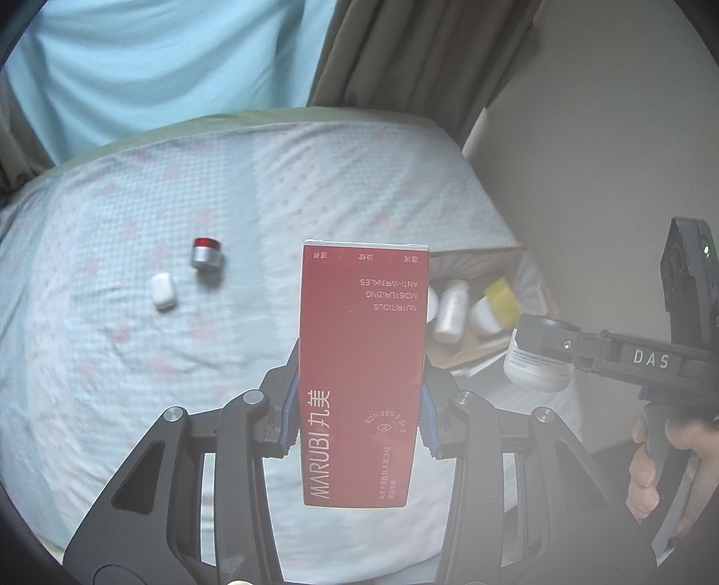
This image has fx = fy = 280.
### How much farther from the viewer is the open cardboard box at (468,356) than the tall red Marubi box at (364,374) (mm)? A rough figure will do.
289 millimeters

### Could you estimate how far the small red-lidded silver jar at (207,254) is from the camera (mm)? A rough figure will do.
386 millimeters

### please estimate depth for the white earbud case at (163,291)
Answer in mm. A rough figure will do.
365 millimeters

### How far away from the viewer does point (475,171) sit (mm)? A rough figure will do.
906 millimeters

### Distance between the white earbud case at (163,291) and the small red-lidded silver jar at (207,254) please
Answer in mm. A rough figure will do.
100 millimeters

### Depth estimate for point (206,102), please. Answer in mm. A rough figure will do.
695 millimeters

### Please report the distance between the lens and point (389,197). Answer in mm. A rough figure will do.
571 millimeters

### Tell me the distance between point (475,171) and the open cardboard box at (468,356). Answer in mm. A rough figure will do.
783 millimeters

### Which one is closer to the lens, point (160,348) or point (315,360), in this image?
point (315,360)

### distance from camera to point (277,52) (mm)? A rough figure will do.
641 millimeters

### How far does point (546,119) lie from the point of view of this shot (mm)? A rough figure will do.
566 millimeters

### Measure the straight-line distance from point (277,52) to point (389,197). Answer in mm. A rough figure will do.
640 millimeters

